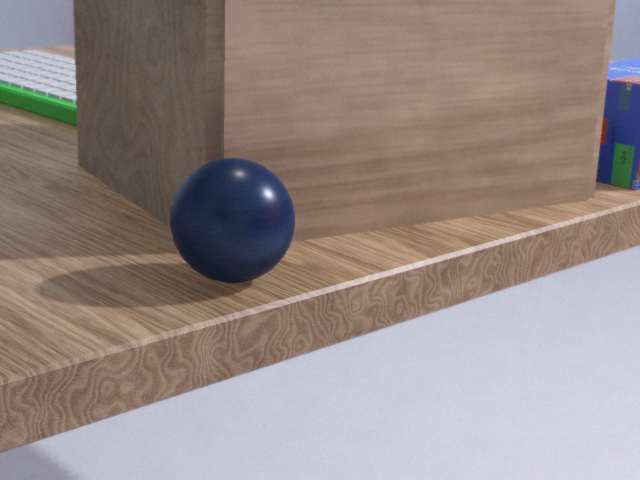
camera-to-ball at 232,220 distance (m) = 0.477
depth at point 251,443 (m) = 1.857
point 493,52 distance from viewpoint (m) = 0.604
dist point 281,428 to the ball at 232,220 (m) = 1.474
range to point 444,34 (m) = 0.584
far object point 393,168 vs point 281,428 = point 281,428
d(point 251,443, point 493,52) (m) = 1.346
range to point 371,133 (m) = 0.578
